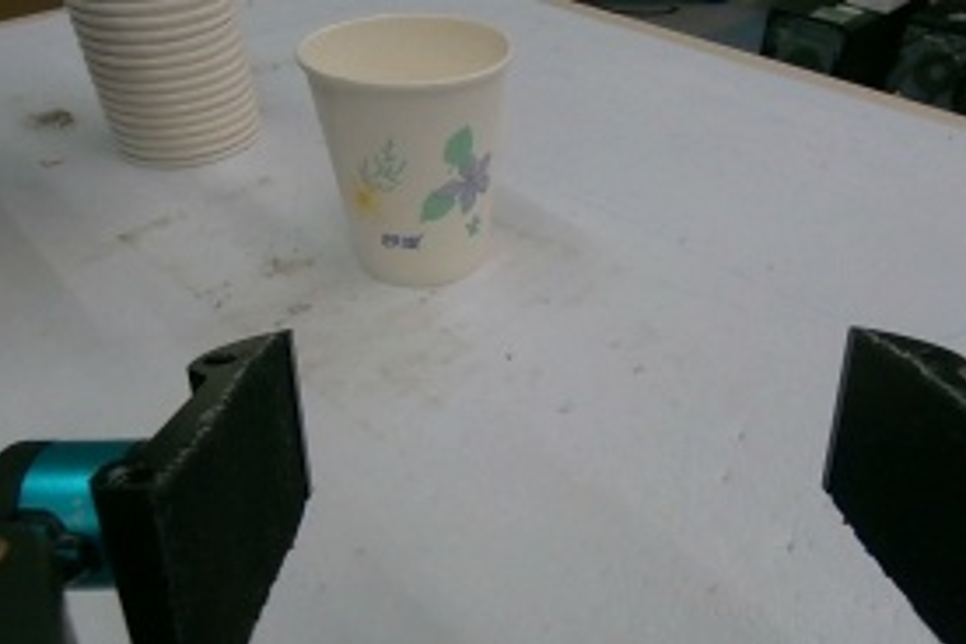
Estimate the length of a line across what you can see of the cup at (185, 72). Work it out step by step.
Real span ~ 7.0 cm
Edges: (96, 90), (247, 60)
Span in pixels = sqrt((247 - 96)**2 + (90 - 60)**2) = 154 px
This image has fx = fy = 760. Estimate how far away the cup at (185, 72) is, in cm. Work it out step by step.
Distance from the camera = focal length * real span / span in pixels = 760 * 7.0 / 154 = 34.5 cm
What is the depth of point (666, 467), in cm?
22.8
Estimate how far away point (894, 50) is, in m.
1.542
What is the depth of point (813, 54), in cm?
149.5
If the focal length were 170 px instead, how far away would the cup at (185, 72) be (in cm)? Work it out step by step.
Distance from the camera = focal length * real span / span in pixels = 170 * 7.0 / 154 = 7.7 cm
